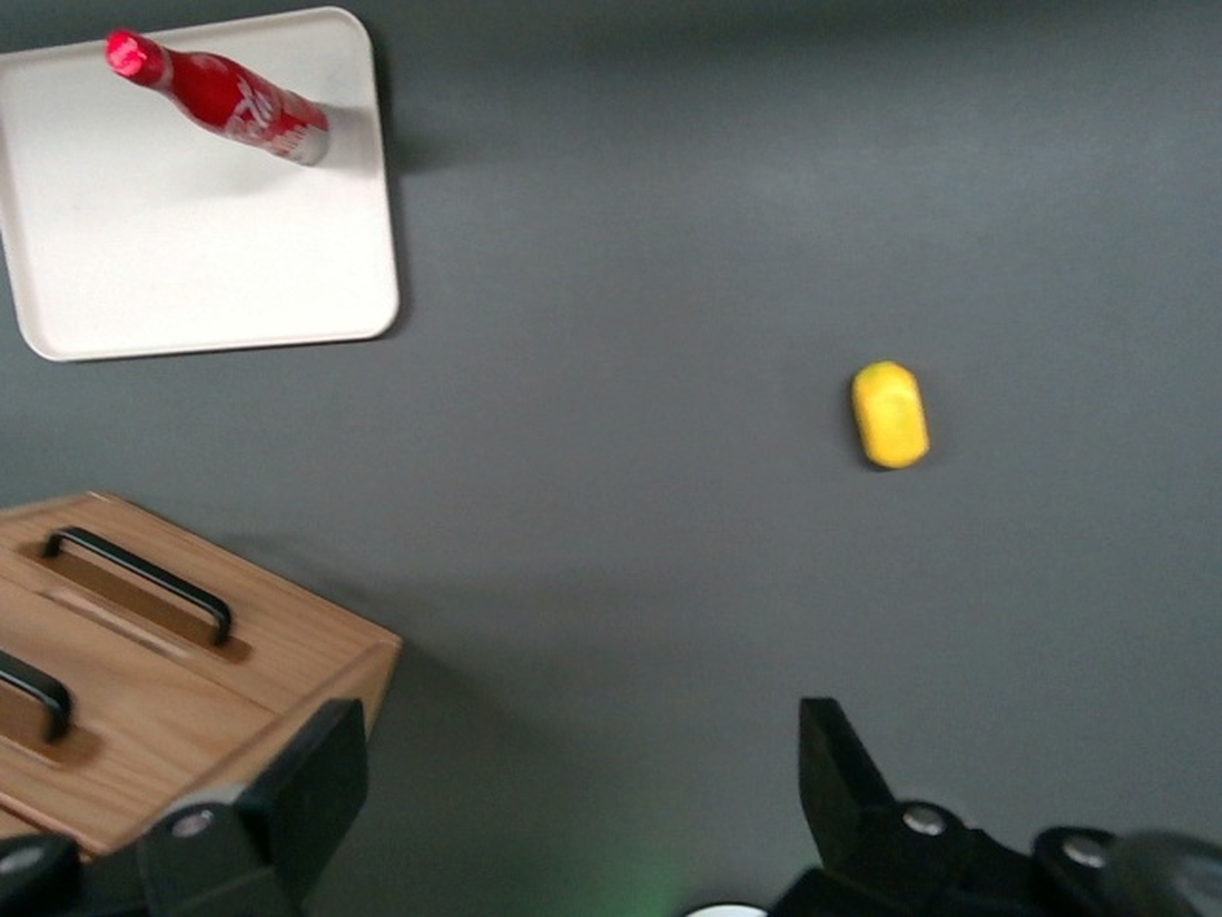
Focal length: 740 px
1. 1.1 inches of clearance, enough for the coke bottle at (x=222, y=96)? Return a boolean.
False
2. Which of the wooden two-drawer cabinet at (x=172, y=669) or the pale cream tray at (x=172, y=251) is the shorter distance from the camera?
The nearer one is the wooden two-drawer cabinet.
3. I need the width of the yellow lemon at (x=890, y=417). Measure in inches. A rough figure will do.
Probably around 2 inches.
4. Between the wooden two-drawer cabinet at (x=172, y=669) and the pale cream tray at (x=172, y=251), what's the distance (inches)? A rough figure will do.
approx 15 inches
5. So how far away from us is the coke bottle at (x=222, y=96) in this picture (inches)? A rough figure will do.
Close to 20 inches.
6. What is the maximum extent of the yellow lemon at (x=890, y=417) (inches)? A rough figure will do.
Roughly 3 inches.
